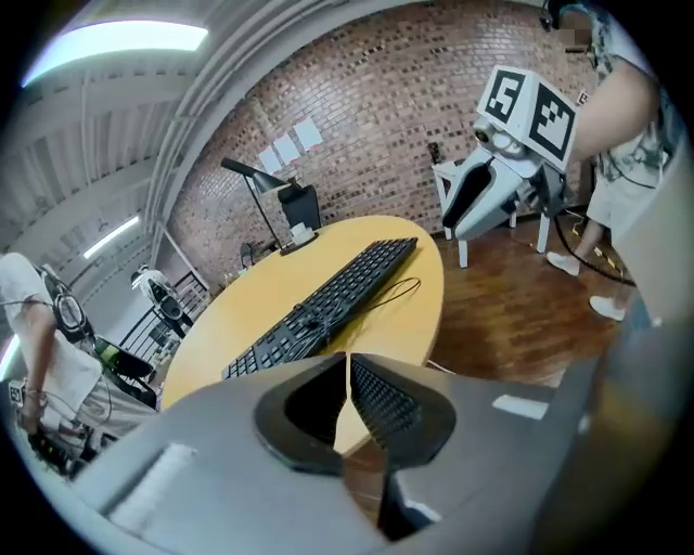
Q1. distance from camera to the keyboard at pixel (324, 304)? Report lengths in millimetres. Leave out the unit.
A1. 268

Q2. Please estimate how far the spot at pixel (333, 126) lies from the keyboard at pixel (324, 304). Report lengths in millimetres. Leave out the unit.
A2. 1753

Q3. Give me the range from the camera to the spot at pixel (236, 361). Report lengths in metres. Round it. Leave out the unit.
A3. 0.24

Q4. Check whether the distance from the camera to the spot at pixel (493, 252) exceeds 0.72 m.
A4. Yes.

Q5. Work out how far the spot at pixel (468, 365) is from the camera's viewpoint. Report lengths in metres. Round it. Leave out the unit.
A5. 0.72

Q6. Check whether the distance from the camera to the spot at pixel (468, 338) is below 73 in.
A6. Yes.

